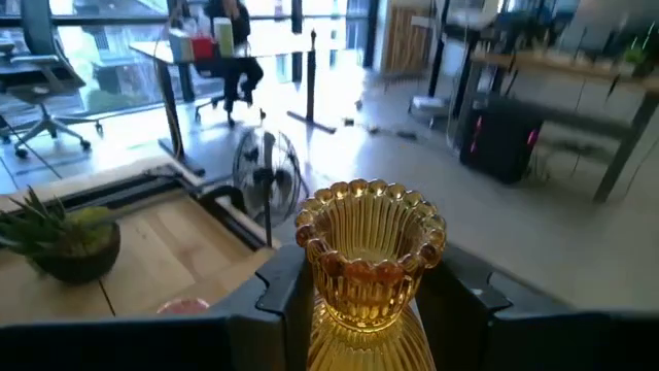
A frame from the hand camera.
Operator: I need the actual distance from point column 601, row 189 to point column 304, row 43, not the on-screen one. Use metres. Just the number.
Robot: 2.6
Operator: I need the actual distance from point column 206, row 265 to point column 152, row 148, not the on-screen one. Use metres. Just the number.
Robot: 2.6
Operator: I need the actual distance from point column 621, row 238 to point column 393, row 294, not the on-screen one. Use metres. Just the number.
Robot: 2.7
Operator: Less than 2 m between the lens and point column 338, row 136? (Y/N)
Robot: N
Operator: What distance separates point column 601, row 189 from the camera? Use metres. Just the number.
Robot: 2.4
